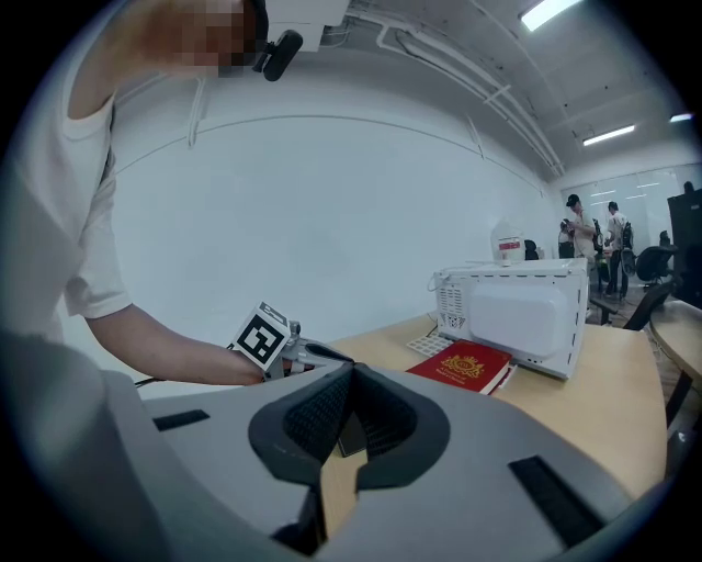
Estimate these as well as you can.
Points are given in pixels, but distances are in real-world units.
* **point (455, 337) to point (276, 300) dist:** 82.0 cm
* **distance point (312, 226) to point (344, 190):** 29.8 cm
* **depth to point (312, 226):** 85.4 cm
* **point (455, 337)/point (276, 300) farther from lens:** Point (276, 300)
